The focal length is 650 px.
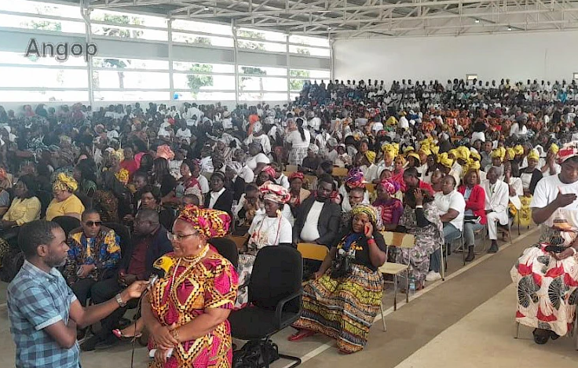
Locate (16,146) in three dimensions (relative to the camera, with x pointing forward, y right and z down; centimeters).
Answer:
(1110, -465, -64)

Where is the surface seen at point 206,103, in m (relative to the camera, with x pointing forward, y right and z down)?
(23.49, -2.99, -2.92)

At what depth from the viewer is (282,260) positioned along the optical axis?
4502mm

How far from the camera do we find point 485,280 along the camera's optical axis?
6.82 m

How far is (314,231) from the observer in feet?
19.6

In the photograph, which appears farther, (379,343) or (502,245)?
(502,245)

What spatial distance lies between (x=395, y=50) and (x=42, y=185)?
950 inches

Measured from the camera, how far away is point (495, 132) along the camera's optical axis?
13.4 metres

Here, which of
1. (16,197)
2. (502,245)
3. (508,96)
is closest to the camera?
(16,197)

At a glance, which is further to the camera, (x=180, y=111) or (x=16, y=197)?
(x=180, y=111)

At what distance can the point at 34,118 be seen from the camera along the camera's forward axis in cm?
1451

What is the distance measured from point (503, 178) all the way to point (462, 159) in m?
1.34

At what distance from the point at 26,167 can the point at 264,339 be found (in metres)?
4.72

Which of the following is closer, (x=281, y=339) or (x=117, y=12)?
(x=281, y=339)

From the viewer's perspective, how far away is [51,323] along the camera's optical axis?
2.67 metres

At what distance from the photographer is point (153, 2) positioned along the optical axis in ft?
55.8

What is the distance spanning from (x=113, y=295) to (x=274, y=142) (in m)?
8.52

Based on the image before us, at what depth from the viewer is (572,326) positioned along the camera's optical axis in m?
4.37

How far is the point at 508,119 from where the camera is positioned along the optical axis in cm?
1619

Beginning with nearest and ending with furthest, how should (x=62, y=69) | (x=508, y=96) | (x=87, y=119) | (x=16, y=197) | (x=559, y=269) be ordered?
(x=559, y=269) < (x=16, y=197) < (x=87, y=119) < (x=62, y=69) < (x=508, y=96)

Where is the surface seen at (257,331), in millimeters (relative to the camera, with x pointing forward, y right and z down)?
(4197, -205, 953)

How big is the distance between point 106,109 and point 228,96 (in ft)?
25.5

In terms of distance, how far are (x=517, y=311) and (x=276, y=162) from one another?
23.3 ft
